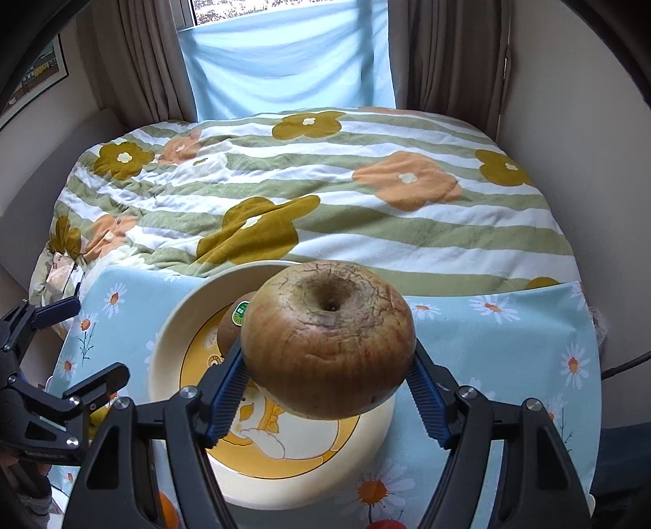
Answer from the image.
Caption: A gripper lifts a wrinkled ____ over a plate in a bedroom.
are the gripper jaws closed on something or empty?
closed on something
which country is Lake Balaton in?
Lake Balaton is in Hungary.
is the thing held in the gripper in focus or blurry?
in focus
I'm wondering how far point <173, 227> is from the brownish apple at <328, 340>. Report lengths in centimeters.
68.5 cm
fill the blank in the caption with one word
apple
